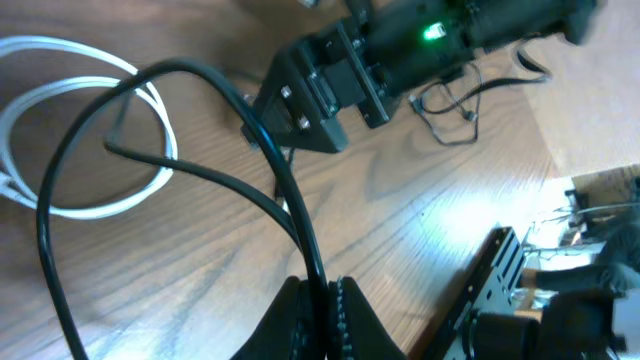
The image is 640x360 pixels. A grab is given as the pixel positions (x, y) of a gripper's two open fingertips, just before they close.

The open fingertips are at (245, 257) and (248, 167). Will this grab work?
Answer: Yes

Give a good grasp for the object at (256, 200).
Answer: [[198, 230], [298, 191]]

